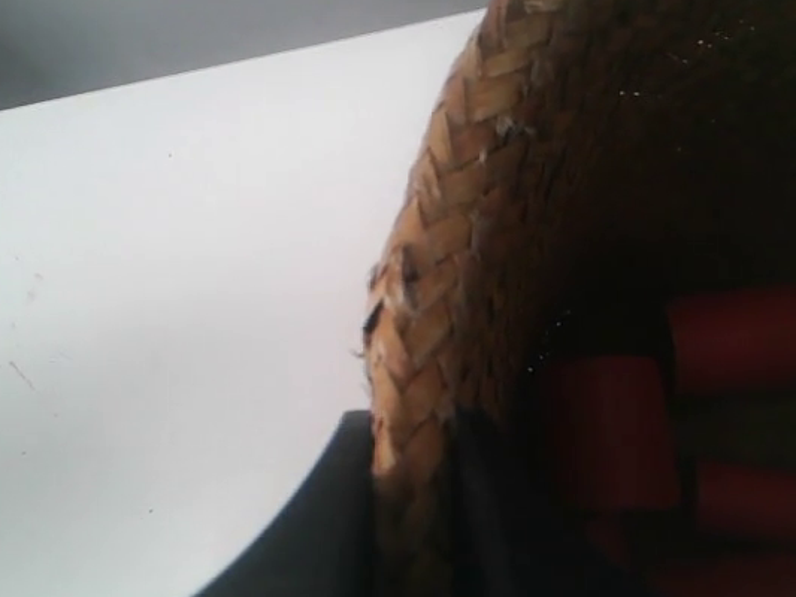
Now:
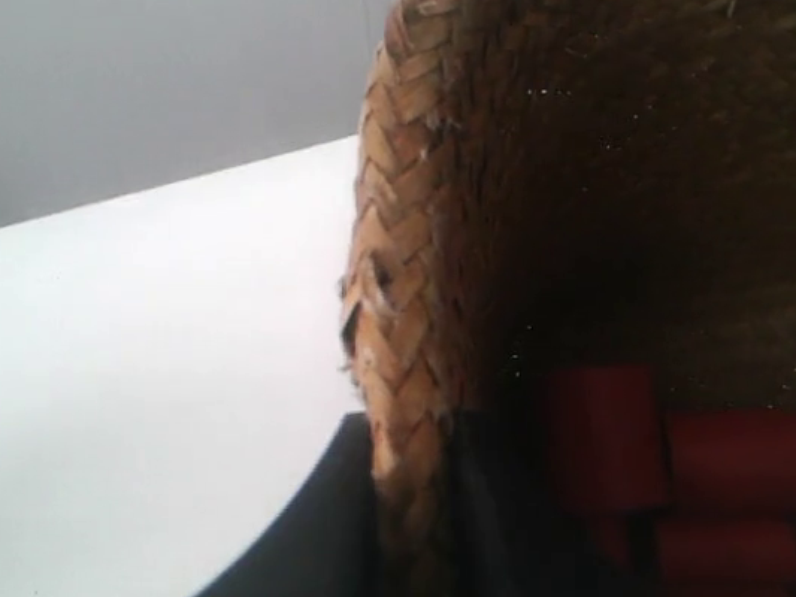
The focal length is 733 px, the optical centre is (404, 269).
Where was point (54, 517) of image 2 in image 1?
[173, 418]
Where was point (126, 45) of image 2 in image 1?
out of view
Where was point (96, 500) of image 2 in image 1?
[218, 405]
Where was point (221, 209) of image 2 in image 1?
[359, 75]
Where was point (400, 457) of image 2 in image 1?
moved
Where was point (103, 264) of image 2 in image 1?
[223, 131]
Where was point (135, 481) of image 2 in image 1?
[259, 389]
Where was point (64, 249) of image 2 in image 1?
[179, 109]
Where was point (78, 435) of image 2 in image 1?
[197, 329]
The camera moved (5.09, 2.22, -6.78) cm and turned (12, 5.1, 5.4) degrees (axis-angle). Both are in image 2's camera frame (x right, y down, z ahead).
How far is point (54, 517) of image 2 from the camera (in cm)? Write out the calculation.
Same point in image 1: (173, 418)
Lens distortion: small
Corrected for the turn = (173, 418) rotated by (-12, -5.1, -5.4) degrees = (103, 623)
Parallax in y = 623 - 517 = 106 px
Pixels from centre = 623 - 269 = 354 px
Depth = (focal length · move down - pixels from centre · move ahead) / parallax = (733 · 2.22 - 354 · (-6.78)) / 106 = (1627.26 - (-2400.12)) / 106 = 4027.38 / 106 = 38.0 cm
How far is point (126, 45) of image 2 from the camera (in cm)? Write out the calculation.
Same point in image 1: out of view, so can't triangulate
Estimated depth ≈ 79.9 cm
